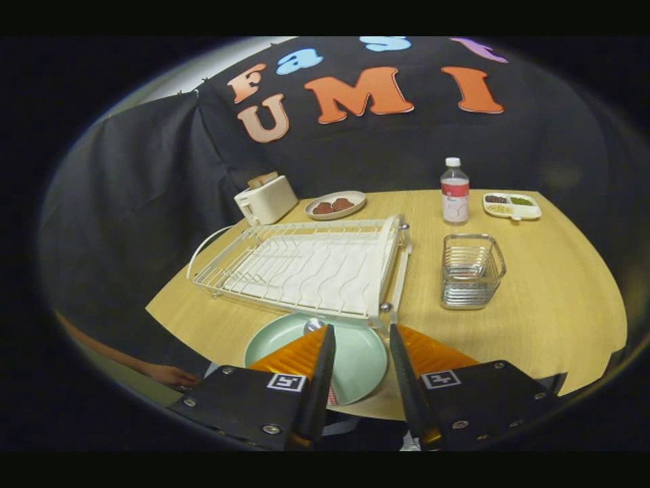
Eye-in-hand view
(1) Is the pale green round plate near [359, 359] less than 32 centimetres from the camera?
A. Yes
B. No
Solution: A. Yes
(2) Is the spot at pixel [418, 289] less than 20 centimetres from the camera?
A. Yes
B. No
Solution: B. No
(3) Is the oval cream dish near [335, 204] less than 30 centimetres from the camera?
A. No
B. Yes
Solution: A. No
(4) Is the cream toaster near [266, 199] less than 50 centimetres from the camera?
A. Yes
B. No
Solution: B. No
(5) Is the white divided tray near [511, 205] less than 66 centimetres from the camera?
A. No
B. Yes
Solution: B. Yes
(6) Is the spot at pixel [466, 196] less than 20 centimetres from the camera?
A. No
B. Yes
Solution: A. No
